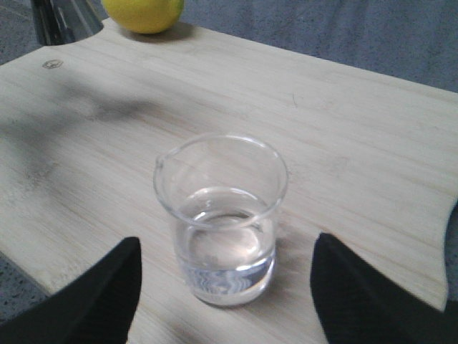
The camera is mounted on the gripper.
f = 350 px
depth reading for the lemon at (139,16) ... 32.7 cm
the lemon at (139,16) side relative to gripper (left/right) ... left
